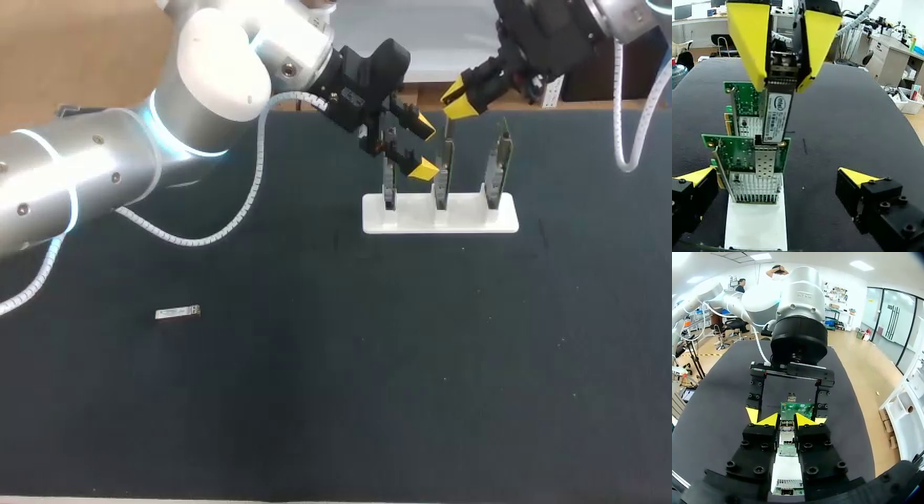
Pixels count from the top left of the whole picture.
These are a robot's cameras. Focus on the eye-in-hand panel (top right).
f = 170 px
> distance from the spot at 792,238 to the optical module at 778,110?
0.188 m
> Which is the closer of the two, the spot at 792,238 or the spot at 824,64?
the spot at 792,238
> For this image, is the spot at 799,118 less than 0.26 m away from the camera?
nope
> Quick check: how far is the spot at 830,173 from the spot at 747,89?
0.197 m
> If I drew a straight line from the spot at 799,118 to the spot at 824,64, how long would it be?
0.345 m
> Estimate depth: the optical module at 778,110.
0.095 m
